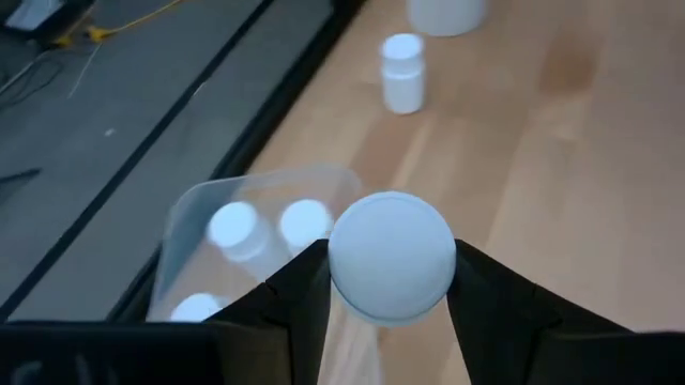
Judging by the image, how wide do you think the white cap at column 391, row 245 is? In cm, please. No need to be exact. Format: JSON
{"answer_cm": 3}
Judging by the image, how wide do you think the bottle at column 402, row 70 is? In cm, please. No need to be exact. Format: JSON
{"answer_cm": 4}
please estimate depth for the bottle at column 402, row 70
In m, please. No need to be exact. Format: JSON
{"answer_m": 0.31}
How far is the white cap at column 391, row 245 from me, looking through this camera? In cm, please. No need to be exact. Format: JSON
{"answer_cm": 9}
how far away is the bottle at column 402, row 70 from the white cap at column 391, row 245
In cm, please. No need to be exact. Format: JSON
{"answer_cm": 26}
